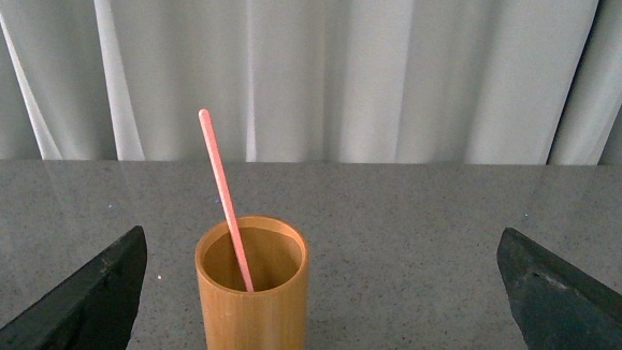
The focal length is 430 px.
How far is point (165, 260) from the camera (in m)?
0.481
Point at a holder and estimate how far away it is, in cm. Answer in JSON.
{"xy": [251, 324], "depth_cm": 28.9}
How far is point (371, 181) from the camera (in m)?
0.608
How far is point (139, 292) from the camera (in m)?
0.095
